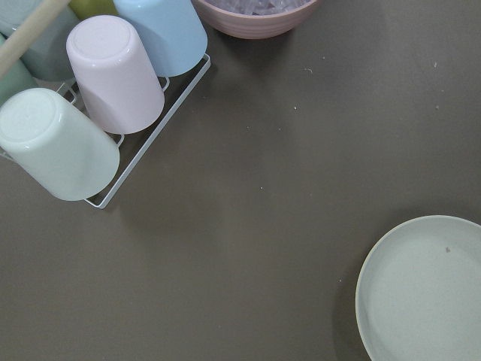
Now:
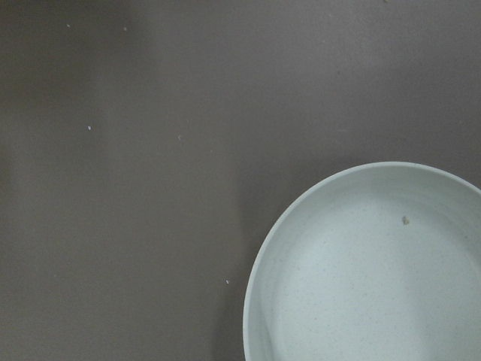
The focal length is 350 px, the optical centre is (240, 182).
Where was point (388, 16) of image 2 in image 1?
[439, 120]
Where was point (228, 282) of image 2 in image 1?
[340, 280]
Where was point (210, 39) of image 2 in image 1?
[328, 135]
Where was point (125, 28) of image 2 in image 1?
[279, 129]
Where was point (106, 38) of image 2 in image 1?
[269, 135]
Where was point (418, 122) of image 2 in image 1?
[458, 188]
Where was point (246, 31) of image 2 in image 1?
[349, 130]
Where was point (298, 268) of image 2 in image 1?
[382, 275]
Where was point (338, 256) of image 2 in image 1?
[406, 269]
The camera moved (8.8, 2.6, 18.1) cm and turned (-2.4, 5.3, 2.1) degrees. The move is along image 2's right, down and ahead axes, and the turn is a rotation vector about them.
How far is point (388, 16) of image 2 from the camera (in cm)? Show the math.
Same point in image 1: (439, 120)
Lens distortion: small
Without the rotation = (439, 120) rotated by (2.4, -5.3, -2.1) degrees = (397, 102)
Disparity in y = 102 - 16 = 86 px
Pixels from centre = 102 - 182 = -80 px
Depth = (focal length * move down - pixels from centre * move ahead) / disparity = (350 * 2.6 - (-80) * 18.1) / 86 = (910 - (-1448)) / 86 = 2358 / 86 = 27.4 cm
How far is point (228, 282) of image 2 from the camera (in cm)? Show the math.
Same point in image 1: (340, 280)
Lens distortion: small
Without the rotation = (340, 280) rotated by (2.4, -5.3, -2.1) degrees = (308, 259)
Disparity in x = 308 - 228 = 80 px
Pixels from centre = 308 - 240 = 68 px
Depth = (focal length * move right - pixels from centre * move ahead) / disparity = (350 * 8.8 - 68 * 18.1) / 80 = (3080 - 1230.8) / 80 = 1849.2 / 80 = 23.1 cm
